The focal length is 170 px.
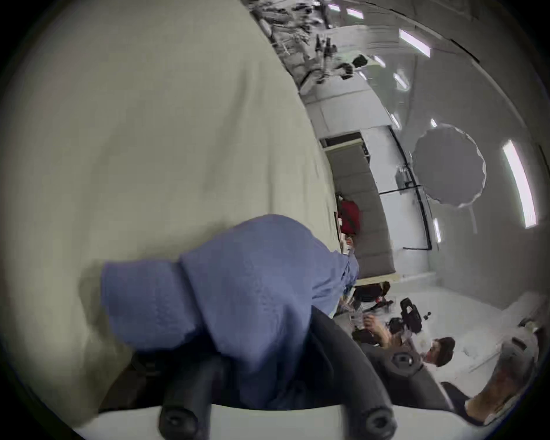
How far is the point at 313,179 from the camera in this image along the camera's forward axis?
45.3 centimetres

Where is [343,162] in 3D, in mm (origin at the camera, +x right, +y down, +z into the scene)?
(571, -484, 1269)

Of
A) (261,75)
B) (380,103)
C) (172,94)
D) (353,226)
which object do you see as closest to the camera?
(172,94)

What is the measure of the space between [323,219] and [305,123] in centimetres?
46.4

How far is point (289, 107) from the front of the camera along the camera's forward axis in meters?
0.393

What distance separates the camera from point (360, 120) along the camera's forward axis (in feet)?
7.771

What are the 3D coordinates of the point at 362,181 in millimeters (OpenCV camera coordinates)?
(679, -301, 1156)

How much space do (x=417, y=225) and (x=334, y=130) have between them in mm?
5053

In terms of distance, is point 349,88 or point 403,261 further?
point 403,261

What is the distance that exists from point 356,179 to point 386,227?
1.442 feet

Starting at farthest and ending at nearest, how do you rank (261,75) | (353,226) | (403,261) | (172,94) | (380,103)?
(403,261)
(380,103)
(353,226)
(261,75)
(172,94)

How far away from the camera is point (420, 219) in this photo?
4.623m

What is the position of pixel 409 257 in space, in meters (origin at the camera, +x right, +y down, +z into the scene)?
(4.943, 1.380, 4.678)

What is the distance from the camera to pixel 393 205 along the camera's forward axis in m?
5.210

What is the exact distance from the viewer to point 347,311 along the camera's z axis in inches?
18.56

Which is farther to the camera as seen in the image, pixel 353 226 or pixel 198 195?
pixel 353 226

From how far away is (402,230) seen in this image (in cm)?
494.7

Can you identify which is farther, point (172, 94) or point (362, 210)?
point (362, 210)

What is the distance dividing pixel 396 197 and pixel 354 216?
5878mm

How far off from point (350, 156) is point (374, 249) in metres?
0.782

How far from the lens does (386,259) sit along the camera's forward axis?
955 millimetres

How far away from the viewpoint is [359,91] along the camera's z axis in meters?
2.406

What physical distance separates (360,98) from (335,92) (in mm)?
573
